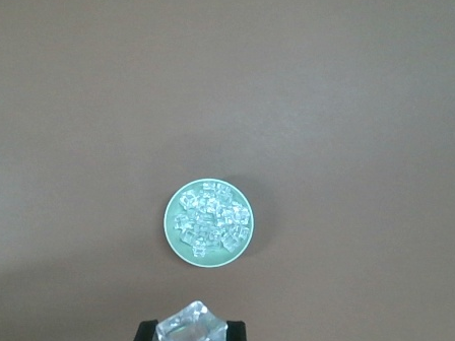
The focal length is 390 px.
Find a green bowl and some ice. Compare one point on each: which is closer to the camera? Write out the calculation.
Green bowl: pixel (218, 258), depth ≈ 61.4 cm
Ice: pixel (191, 335), depth ≈ 16.6 cm
Comparison: 16.6 < 61.4
Answer: ice
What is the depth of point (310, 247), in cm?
64.2
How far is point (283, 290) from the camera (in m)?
0.648
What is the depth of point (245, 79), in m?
0.626
